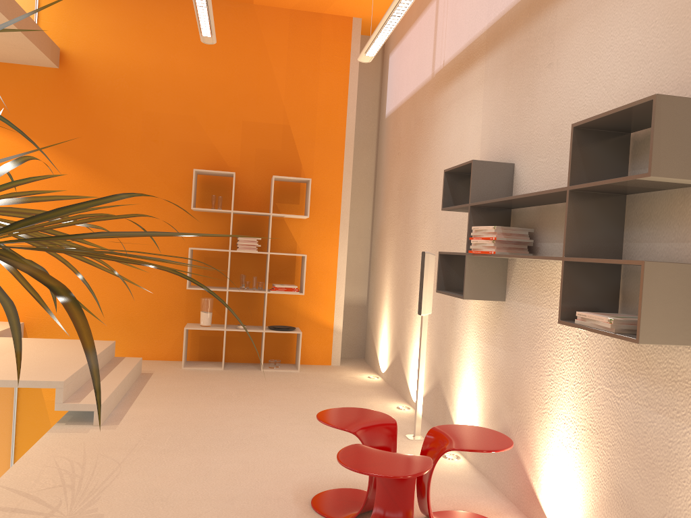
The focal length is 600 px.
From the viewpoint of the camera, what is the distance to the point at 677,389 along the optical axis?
2.06m

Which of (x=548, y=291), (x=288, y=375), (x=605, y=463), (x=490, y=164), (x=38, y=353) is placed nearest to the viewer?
(x=605, y=463)

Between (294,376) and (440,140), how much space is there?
2757 mm

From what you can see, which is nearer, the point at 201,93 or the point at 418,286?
the point at 418,286

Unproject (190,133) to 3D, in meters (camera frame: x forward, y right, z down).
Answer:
(6.32, -1.63, -1.32)

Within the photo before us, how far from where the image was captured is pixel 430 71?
511 cm

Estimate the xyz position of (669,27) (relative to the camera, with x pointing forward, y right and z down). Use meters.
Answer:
(2.20, 1.19, -0.85)

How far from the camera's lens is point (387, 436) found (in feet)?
9.65

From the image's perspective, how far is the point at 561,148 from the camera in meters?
2.91

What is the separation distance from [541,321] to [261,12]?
488 cm

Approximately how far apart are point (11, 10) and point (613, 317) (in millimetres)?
5029

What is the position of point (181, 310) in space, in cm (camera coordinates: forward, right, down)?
(635, -174, 55)

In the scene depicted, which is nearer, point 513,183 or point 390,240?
point 513,183

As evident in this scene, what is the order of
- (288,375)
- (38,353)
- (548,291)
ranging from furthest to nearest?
(288,375)
(38,353)
(548,291)

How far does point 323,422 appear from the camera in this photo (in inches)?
115

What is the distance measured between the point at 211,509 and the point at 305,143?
4.40m

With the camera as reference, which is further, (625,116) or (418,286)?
(418,286)

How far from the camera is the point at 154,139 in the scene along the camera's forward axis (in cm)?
626

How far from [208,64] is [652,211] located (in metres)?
5.20

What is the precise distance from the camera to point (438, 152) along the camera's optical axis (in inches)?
188

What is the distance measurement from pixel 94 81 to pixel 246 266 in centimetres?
245

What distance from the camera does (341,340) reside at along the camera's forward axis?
21.8ft

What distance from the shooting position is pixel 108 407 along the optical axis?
4247 millimetres
